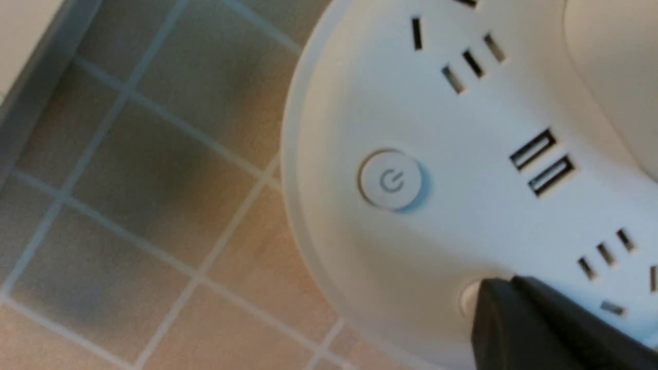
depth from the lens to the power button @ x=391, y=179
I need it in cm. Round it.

about 11 centimeters

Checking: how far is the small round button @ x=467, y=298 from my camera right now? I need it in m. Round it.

about 0.12 meters

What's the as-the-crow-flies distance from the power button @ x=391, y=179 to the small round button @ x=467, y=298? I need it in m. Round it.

about 0.04 meters

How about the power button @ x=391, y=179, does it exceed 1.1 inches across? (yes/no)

no

